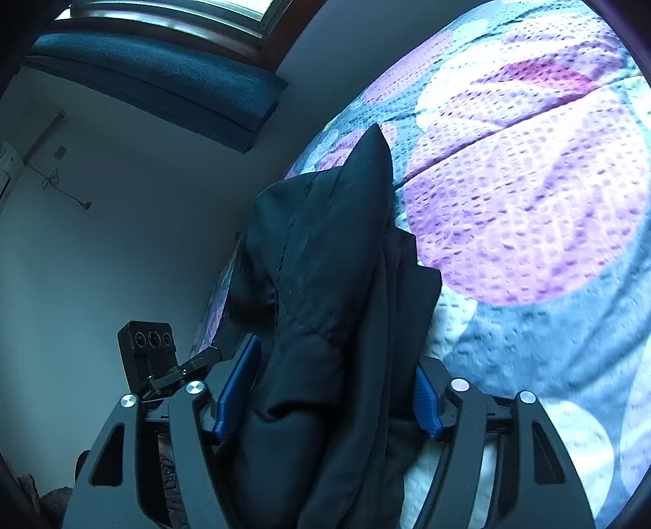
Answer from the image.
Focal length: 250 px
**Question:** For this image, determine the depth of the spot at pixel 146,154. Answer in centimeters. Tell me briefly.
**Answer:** The camera is separated from the spot at pixel 146,154 by 96.4 centimeters.

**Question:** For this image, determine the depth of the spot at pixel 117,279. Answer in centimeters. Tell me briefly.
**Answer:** The camera is separated from the spot at pixel 117,279 by 89.1 centimeters.

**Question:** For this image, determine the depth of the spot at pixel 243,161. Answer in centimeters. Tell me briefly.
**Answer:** The camera is separated from the spot at pixel 243,161 by 96.2 centimeters.

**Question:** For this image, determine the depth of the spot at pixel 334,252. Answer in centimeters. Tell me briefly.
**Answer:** The camera is separated from the spot at pixel 334,252 by 10.6 centimeters.

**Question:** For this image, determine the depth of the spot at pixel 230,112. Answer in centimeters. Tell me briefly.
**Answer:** The camera is separated from the spot at pixel 230,112 by 56.1 centimeters.

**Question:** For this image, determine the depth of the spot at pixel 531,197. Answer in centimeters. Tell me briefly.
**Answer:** The camera is separated from the spot at pixel 531,197 by 9.0 centimeters.

